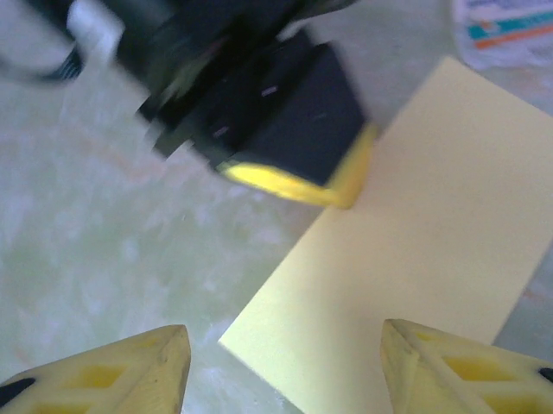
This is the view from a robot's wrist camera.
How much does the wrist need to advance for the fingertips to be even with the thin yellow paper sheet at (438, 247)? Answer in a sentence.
The fingertips would come level with the thin yellow paper sheet at (438, 247) after a forward move of 7.2 centimetres.
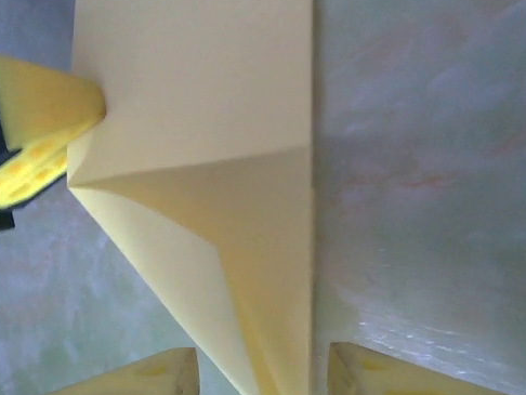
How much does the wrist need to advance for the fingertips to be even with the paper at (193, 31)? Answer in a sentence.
The fingertips would come level with the paper at (193, 31) after a forward move of 10.8 centimetres.
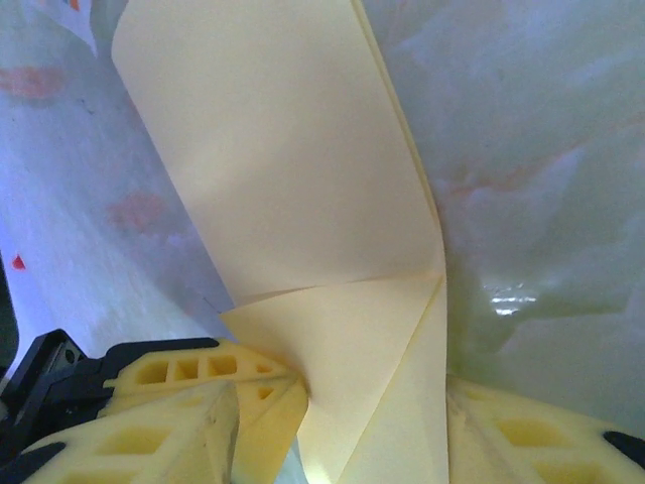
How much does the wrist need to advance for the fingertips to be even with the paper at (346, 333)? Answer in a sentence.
The fingertips would come level with the paper at (346, 333) after a forward move of 2.8 centimetres.
